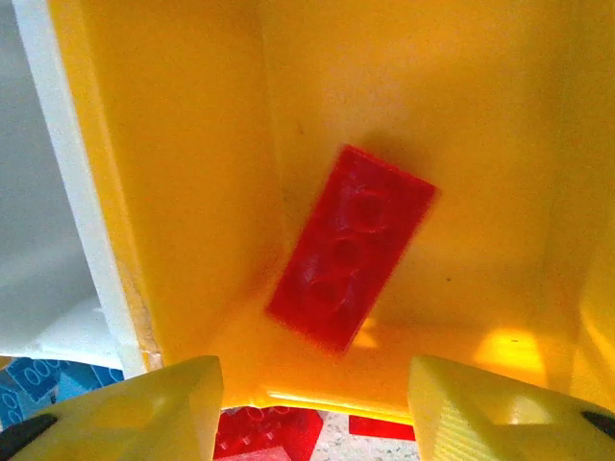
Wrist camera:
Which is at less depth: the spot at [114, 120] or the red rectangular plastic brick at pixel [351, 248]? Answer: spot at [114, 120]
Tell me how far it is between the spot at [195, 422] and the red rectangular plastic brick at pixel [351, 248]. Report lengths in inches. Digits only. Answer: 2.5
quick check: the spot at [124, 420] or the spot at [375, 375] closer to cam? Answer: spot at [124, 420]
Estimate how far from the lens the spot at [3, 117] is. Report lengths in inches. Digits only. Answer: 6.5
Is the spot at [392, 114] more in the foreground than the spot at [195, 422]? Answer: no
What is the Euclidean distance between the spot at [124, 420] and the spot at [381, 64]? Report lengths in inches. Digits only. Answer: 4.9
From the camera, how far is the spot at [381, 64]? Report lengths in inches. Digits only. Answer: 5.0
